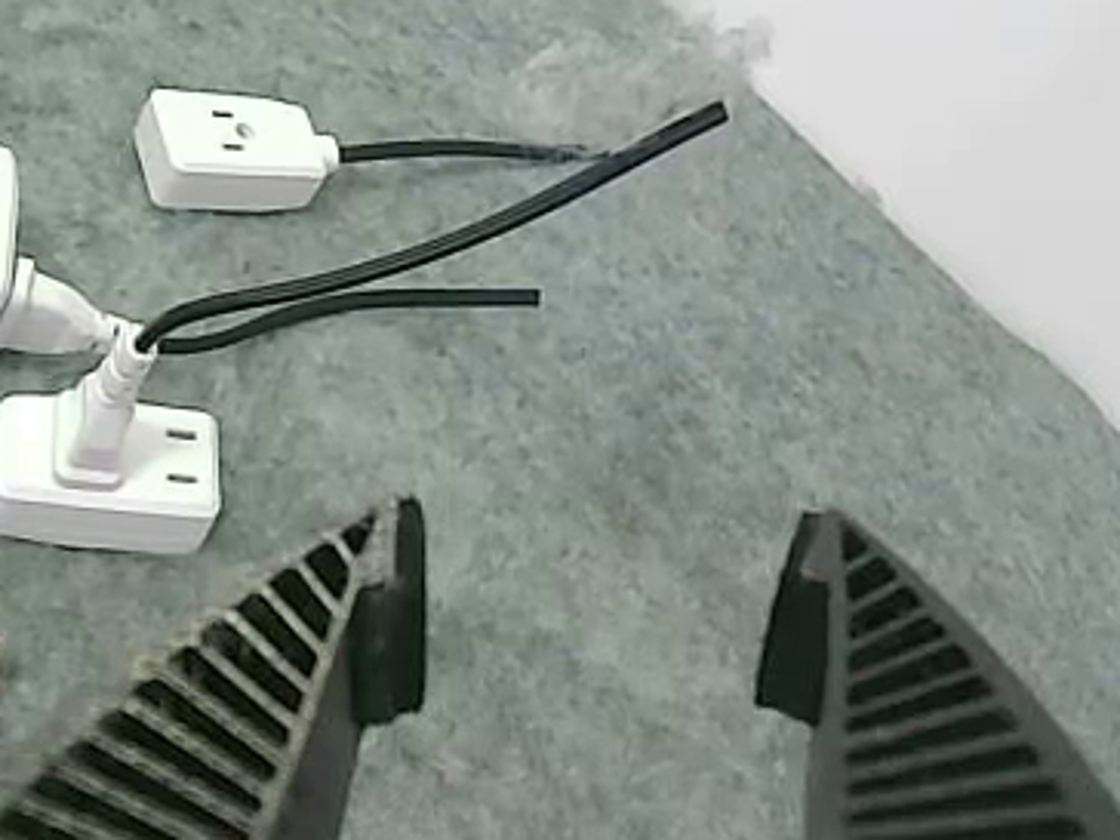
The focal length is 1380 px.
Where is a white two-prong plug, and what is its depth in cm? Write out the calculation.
Position in the image: (93, 469)
Edge pixels: (33, 394), (165, 552)
Apparent span = √((165 − 33)² + (552 − 394)²) = 206 px
Physical span ≈ 4.6 cm
Depth = focal length × physical span / apparent span = 1380 × 4.6 / 206 = 30.8 cm
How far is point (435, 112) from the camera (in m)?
0.48
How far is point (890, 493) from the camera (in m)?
0.48
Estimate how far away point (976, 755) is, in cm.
9.5
